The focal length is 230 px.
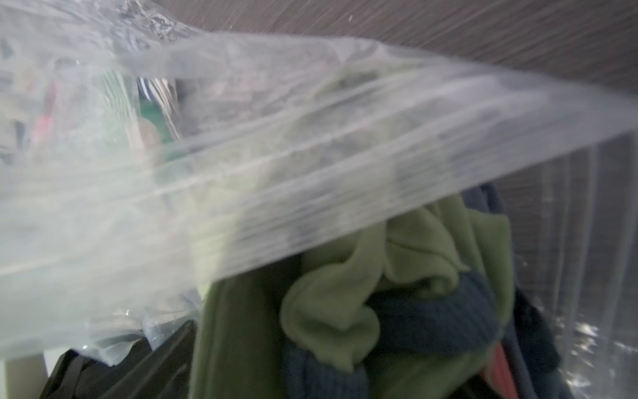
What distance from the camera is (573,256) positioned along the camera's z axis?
0.085 meters

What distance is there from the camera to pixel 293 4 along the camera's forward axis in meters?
0.136

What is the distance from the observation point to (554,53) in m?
0.079

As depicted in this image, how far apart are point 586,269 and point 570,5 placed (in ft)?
0.266

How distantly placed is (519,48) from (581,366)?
0.109 metres

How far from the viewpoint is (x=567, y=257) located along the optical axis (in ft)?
0.283

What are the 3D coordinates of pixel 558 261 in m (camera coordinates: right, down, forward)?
(0.087, 0.021, 0.088)

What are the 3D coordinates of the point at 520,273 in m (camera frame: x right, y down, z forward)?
(0.080, 0.027, 0.095)

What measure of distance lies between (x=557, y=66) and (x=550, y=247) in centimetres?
5.9

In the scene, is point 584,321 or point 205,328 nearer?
point 205,328

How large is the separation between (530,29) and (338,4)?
83 mm

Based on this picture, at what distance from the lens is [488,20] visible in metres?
0.087

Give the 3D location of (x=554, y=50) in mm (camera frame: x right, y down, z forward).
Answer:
(78, -46, 79)

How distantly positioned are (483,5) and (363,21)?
0.162 ft

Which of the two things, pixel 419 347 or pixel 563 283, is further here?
pixel 563 283

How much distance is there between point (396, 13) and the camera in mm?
105

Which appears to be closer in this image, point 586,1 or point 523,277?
point 586,1

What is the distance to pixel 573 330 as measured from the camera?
88 mm

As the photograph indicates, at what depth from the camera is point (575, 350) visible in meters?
0.088

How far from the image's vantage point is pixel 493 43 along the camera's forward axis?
8.8 cm
